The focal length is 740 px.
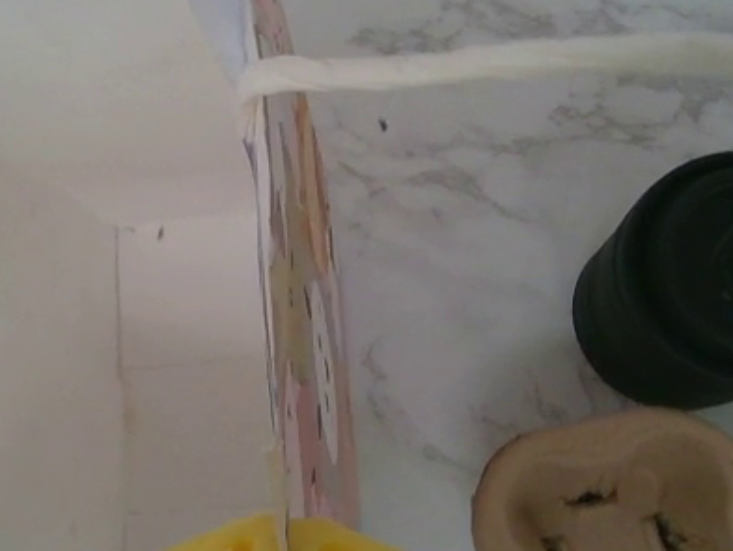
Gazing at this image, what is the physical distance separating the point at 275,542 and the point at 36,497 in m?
0.210

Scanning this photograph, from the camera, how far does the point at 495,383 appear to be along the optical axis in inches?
14.20

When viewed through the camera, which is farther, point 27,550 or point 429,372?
point 429,372

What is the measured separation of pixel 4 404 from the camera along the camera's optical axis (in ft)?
0.790

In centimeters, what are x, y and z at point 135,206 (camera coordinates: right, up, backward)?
(-10.7, 3.2, -32.9)

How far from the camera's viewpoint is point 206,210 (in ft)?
1.146

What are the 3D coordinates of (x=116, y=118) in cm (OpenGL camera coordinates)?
(-8.5, 5.3, -24.1)

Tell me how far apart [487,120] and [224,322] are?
0.175 meters

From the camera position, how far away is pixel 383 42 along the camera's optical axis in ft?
1.355

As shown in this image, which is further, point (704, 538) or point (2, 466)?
point (704, 538)

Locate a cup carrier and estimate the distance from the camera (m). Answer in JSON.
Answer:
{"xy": [638, 536], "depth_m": 0.315}

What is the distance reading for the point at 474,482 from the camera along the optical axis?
0.348m

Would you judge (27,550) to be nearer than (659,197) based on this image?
Yes

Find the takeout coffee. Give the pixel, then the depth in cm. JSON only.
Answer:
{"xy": [730, 277], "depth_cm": 27.5}

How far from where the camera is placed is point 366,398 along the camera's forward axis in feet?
1.178

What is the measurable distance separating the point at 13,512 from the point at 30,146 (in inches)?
5.01

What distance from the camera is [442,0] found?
0.420 m

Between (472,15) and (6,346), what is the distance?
11.97 inches

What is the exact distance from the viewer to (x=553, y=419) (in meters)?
0.356
